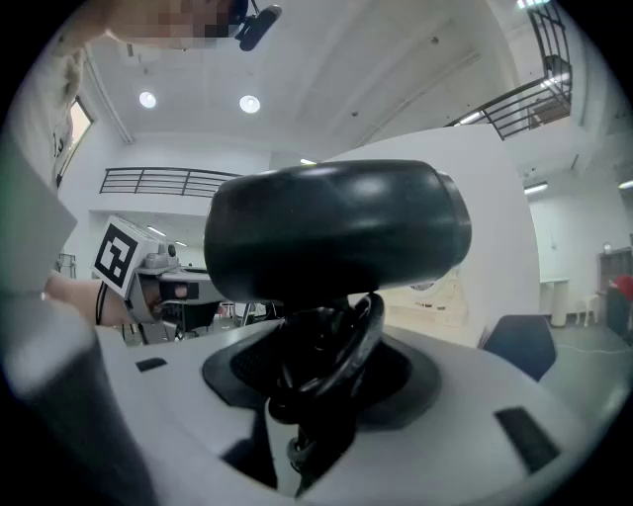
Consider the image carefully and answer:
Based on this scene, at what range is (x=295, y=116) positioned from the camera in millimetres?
3310

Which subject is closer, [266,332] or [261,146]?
[266,332]

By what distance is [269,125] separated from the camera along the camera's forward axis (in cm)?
335.5

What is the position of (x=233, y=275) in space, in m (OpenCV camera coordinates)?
(-0.048, 0.015, 0.077)

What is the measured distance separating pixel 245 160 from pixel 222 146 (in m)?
0.768

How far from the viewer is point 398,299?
1.109 metres

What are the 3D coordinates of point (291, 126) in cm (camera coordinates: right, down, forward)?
(-78.5, -355.8, 353.9)

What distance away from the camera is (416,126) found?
10.111ft

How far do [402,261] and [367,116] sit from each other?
5.302 meters

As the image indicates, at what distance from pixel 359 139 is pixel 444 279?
5.175 m

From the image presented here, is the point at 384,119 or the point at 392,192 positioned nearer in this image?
the point at 392,192

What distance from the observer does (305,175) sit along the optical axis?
2.98 inches

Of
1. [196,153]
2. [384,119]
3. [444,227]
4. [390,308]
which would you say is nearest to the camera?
[444,227]

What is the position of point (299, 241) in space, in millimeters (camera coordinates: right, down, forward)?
(-9, -4, 72)

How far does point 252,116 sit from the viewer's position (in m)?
3.004

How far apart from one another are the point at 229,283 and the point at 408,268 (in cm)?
10.4

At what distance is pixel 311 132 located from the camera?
3.860 meters

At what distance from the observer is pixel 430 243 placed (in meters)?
0.071

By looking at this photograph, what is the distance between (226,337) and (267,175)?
96 mm

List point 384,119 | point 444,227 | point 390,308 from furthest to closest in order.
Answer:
point 384,119 → point 390,308 → point 444,227

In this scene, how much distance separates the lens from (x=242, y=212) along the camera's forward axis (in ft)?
0.242

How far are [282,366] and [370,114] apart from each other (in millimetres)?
5361

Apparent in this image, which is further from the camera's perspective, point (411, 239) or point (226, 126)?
point (226, 126)
